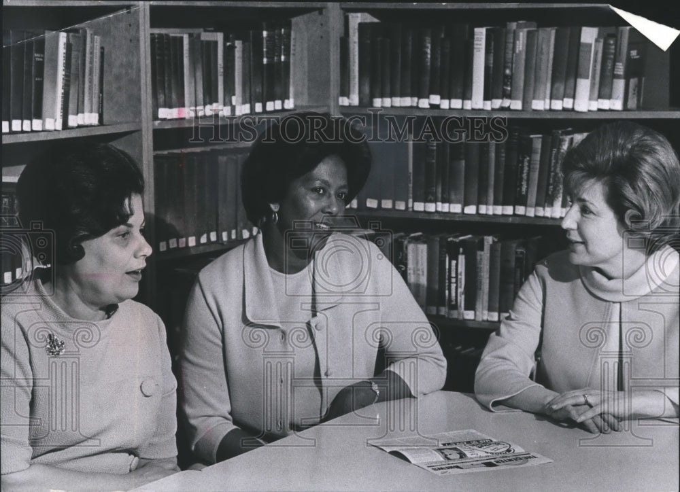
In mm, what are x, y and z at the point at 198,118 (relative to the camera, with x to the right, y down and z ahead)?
(-390, -352, 1963)

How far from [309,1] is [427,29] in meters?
0.37

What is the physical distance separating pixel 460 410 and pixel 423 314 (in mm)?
428

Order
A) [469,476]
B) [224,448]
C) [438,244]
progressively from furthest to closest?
[438,244], [224,448], [469,476]

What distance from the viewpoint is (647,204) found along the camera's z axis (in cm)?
189

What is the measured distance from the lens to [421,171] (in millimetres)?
2186

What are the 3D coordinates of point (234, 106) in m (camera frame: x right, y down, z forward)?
(-0.30, -0.39, 1.99)

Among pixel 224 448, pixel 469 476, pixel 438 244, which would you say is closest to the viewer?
pixel 469 476

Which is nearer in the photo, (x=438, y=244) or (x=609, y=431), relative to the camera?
(x=609, y=431)

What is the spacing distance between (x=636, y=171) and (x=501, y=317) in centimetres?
60

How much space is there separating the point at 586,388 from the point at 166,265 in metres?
1.20

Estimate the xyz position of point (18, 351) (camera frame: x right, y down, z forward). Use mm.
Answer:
(-708, 233, 1564)

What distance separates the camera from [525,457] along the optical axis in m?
1.51

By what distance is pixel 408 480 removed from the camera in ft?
4.58

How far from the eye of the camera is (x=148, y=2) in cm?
188

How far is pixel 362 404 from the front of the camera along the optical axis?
1.98 meters

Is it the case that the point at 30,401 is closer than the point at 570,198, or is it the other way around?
the point at 30,401

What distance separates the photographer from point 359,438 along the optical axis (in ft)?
5.34

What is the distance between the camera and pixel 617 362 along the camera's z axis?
1.93 metres

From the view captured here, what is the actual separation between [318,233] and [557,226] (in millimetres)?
723

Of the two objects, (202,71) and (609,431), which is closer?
(609,431)

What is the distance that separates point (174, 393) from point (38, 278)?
451mm

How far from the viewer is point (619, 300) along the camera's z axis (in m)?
1.91
